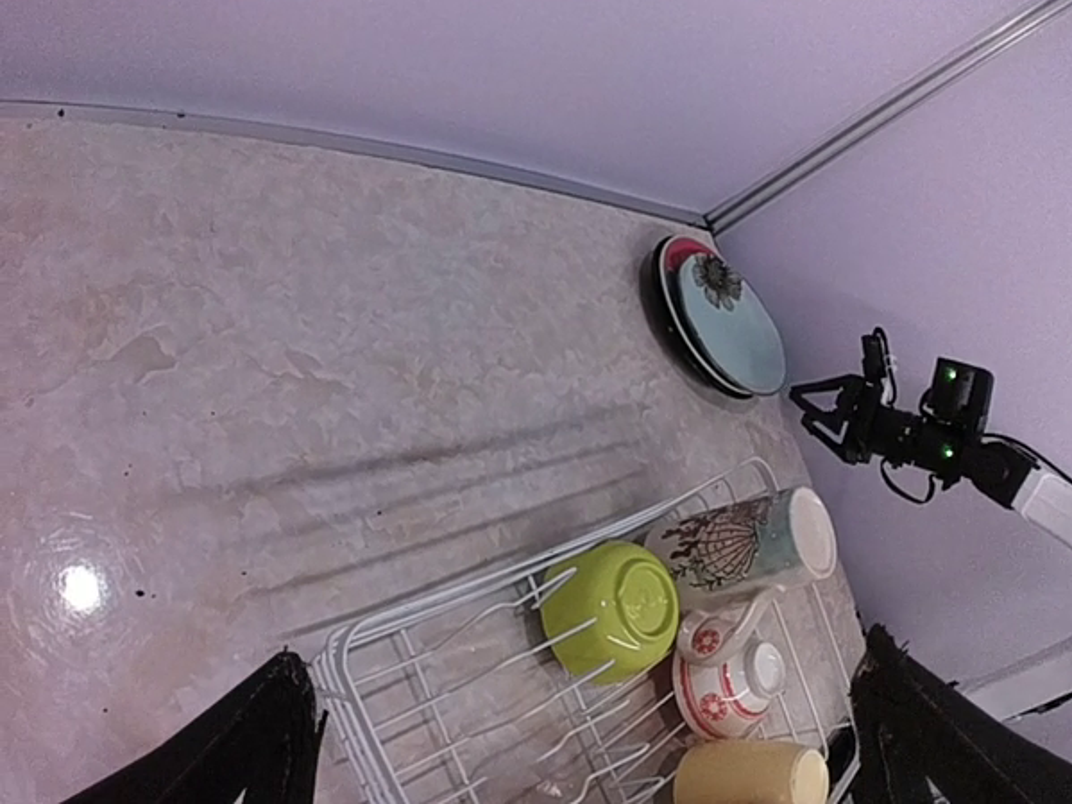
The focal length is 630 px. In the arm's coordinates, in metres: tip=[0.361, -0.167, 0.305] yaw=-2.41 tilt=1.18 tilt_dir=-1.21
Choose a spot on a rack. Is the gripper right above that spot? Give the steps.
Rack: at (451, 701)
Spot straight below the gripper: (230, 698)
Error right in the picture ≈ 0.144 m
Error up in the picture ≈ 0.018 m
Picture right, in the arm's axes = (cos(yaw), sin(yaw)) = (cos(-2.41), sin(-2.41)) = (-0.744, -0.668)
Picture up, in the arm's axes = (-sin(yaw), cos(yaw)) = (0.668, -0.744)
Move = error right * picture right + error up * picture up = 0.144 * (-0.744, -0.668) + 0.018 * (0.668, -0.744) = (-0.095, -0.110) m
New position = tip + move = (0.361, -0.167) + (-0.095, -0.110) = (0.266, -0.277) m
Length of the move = sqrt((-0.095)^2 + (-0.110)^2) = 0.145 m
Lined up (within 0.02 m)? 0.145 >= 0.02, so no
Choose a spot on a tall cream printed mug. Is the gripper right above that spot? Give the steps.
Tall cream printed mug: at (734, 554)
Spot straight below the gripper: (230, 698)
Error right in the picture ≈ 0.313 m
Error up in the picture ≈ 0.124 m
Picture right, in the arm's axes = (cos(yaw), sin(yaw)) = (cos(-2.41), sin(-2.41)) = (-0.744, -0.668)
Picture up, in the arm's axes = (-sin(yaw), cos(yaw)) = (0.668, -0.744)
Move = error right * picture right + error up * picture up = 0.313 * (-0.744, -0.668) + 0.124 * (0.668, -0.744) = (-0.150, -0.301) m
New position = tip + move = (0.361, -0.167) + (-0.150, -0.301) = (0.211, -0.468) m
Length of the move = sqrt((-0.150)^2 + (-0.301)^2) = 0.336 m
Lined up (within 0.02 m)? 0.336 >= 0.02, so no
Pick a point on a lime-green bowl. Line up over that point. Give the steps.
Lime-green bowl: at (621, 588)
Spot straight below the gripper: (230, 698)
Error right in the picture ≈ 0.231 m
Error up in the picture ≈ 0.096 m
Picture right, in the arm's axes = (cos(yaw), sin(yaw)) = (cos(-2.41), sin(-2.41)) = (-0.744, -0.668)
Picture up, in the arm's axes = (-sin(yaw), cos(yaw)) = (0.668, -0.744)
Move = error right * picture right + error up * picture up = 0.231 * (-0.744, -0.668) + 0.096 * (0.668, -0.744) = (-0.108, -0.226) m
New position = tip + move = (0.361, -0.167) + (-0.108, -0.226) = (0.253, -0.393) m
Length of the move = sqrt((-0.108)^2 + (-0.226)^2) = 0.250 m
Lined up before moving (within 0.02 m)? 0.250 >= 0.02, so no
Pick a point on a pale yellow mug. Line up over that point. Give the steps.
Pale yellow mug: at (722, 772)
Spot straight below the gripper: (230, 698)
Error right in the picture ≈ 0.320 m
Error up in the picture ≈ -0.039 m
Picture right, in the arm's axes = (cos(yaw), sin(yaw)) = (cos(-2.41), sin(-2.41)) = (-0.744, -0.668)
Picture up, in the arm's axes = (-sin(yaw), cos(yaw)) = (0.668, -0.744)
Move = error right * picture right + error up * picture up = 0.320 * (-0.744, -0.668) + (-0.039) * (0.668, -0.744) = (-0.264, -0.185) m
New position = tip + move = (0.361, -0.167) + (-0.264, -0.185) = (0.097, -0.352) m
Length of the move = sqrt((-0.264)^2 + (-0.185)^2) = 0.322 m
Lined up before moving (within 0.02 m)? 0.322 >= 0.02, so no
